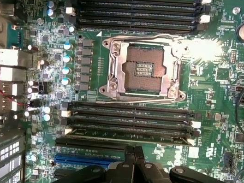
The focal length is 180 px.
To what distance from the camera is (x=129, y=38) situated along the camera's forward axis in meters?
0.212

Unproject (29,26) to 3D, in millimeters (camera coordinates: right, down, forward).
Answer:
(-113, -79, 222)

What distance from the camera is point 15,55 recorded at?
0.635 ft

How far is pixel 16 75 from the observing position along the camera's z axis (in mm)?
203

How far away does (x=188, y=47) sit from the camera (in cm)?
21.1

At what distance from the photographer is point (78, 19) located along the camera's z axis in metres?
0.208

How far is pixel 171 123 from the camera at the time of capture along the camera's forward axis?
0.212 metres

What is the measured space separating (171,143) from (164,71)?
8.2 centimetres

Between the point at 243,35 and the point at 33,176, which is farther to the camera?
the point at 33,176

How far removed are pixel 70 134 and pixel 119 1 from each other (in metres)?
0.160

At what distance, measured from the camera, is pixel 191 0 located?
0.208 meters

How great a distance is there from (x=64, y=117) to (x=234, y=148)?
206 mm

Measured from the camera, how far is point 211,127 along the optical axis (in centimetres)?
21.3

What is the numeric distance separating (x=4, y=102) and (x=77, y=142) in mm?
97

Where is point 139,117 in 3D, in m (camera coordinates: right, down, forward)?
(0.021, 0.031, 0.214)

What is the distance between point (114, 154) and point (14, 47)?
0.583ft

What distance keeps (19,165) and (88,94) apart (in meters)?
0.123

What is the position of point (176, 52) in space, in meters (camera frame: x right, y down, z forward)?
(0.062, -0.044, 0.209)

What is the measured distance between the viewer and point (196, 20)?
20.0 cm
